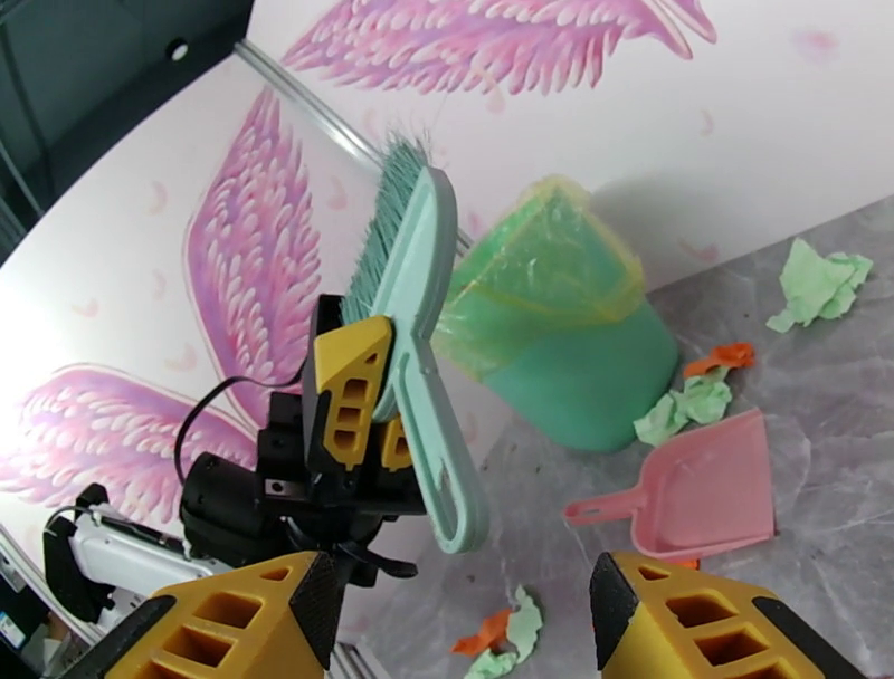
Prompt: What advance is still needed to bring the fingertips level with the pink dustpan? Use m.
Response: 0.200

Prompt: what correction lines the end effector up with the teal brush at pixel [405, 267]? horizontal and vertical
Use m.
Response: left: 0.025; up: 0.022

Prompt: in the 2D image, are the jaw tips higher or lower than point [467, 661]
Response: higher

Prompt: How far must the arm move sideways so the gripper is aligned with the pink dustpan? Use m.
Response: right: 0.212

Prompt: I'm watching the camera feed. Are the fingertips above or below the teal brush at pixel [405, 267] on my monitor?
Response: below

